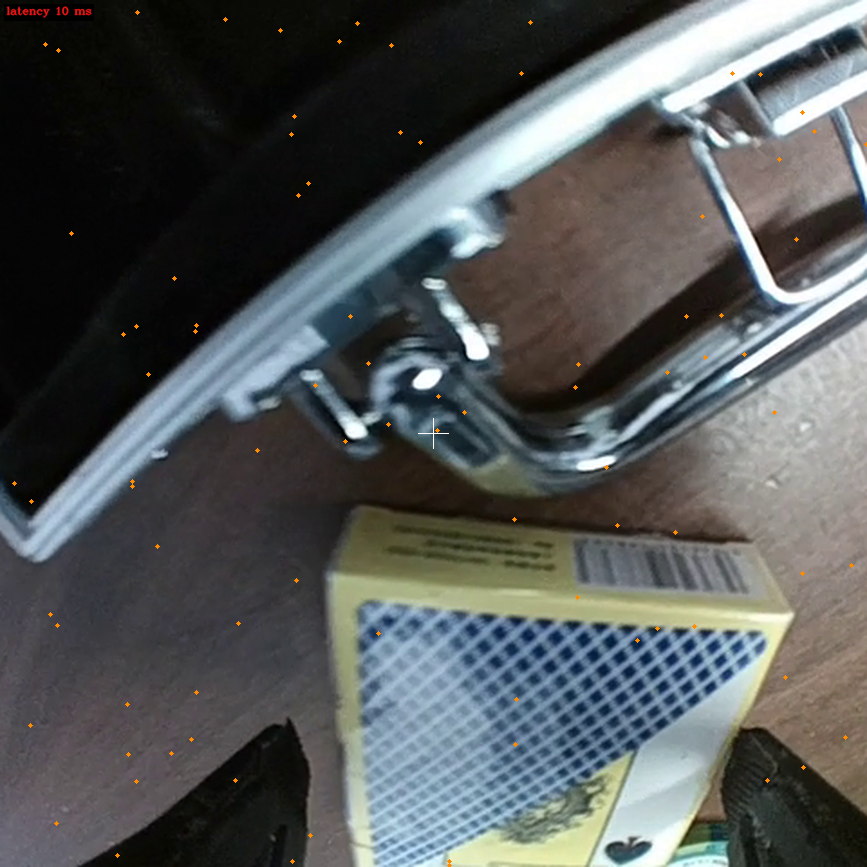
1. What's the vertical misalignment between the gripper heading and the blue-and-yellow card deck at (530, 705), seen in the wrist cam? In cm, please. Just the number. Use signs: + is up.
+1.9
